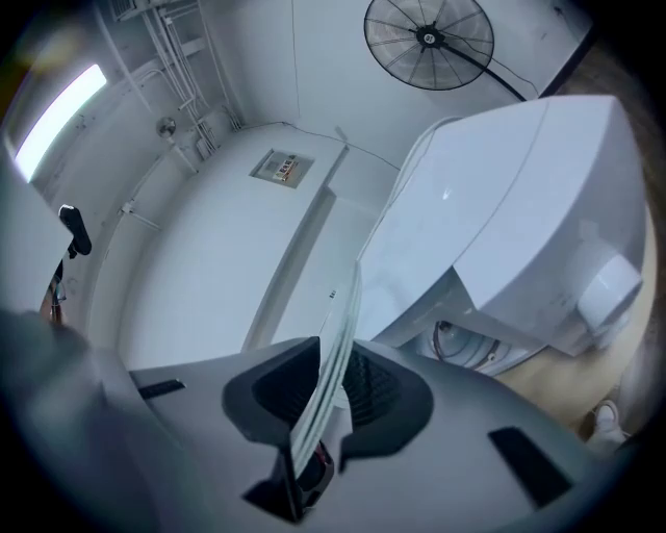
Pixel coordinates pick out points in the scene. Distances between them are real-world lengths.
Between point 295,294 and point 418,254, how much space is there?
4.079 feet

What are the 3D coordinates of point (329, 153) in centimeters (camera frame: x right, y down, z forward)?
(-4.5, -115.6, 149.2)

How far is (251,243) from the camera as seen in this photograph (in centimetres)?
120.0

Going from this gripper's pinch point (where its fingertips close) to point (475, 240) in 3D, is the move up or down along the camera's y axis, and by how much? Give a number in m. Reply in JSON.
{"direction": "up", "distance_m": 0.063}

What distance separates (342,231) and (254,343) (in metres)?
1.24

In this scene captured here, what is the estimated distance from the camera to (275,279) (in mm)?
1201

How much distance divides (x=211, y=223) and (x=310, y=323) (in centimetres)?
126.9

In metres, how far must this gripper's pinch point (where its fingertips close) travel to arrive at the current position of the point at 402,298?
0.06

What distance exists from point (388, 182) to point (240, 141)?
6.123 feet

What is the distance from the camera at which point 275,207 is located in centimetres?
129.3

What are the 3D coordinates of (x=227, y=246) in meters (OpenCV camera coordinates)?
(-0.897, -0.129, 1.180)

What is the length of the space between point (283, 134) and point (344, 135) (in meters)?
0.75

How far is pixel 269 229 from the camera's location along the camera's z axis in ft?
4.06

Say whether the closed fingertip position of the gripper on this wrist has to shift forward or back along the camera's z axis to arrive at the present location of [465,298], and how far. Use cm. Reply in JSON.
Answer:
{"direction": "back", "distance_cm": 2.5}

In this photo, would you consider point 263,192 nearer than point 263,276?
No

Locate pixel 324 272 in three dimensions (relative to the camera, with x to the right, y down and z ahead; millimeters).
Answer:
(-80, 91, 1323)

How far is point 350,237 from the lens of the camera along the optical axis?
1420 mm

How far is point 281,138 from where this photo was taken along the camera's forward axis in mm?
1532

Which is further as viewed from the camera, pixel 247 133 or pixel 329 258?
pixel 247 133

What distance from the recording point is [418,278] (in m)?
0.10

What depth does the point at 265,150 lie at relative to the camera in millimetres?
1478

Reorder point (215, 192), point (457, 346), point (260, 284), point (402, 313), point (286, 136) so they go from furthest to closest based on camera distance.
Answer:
point (286, 136), point (215, 192), point (260, 284), point (457, 346), point (402, 313)

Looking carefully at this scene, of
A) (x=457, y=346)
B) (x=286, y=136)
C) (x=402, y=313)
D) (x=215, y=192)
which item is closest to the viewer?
(x=402, y=313)

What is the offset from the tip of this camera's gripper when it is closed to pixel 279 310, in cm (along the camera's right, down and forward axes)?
(-43.5, 34.9, 110.9)

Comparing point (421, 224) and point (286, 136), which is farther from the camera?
point (286, 136)

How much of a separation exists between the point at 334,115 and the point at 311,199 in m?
0.99

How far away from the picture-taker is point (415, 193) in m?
0.15
